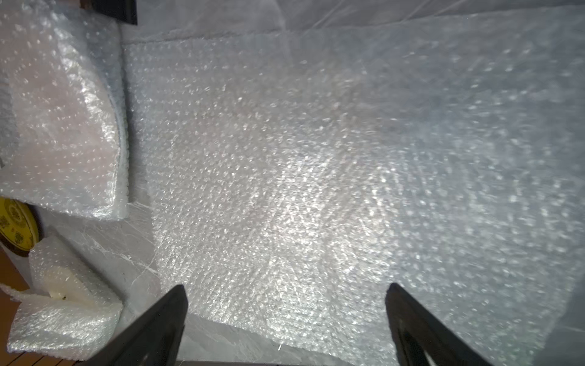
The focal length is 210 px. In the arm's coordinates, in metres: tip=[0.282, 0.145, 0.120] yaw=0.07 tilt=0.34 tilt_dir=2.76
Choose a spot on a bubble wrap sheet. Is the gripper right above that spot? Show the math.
Bubble wrap sheet: at (356, 159)
Spot straight below the gripper: (324, 198)
Error right in the picture ≈ 0.026 m
Error up in the picture ≈ 0.038 m
Picture right, in the arm's axes = (cos(yaw), sin(yaw)) = (cos(0.07), sin(0.07)) = (0.998, 0.070)
Picture up, in the arm's axes = (-sin(yaw), cos(yaw)) = (-0.070, 0.998)
Move = error right · picture right + error up · picture up = 0.026 · (0.998, 0.070) + 0.038 · (-0.070, 0.998) = (0.023, 0.040) m
New position = tip + move = (0.282, 0.145) + (0.023, 0.040) = (0.305, 0.185) m
Length of the move = √(0.023² + 0.040²) = 0.046 m
Lined up (within 0.02 m)? 0.046 ≥ 0.02, so no
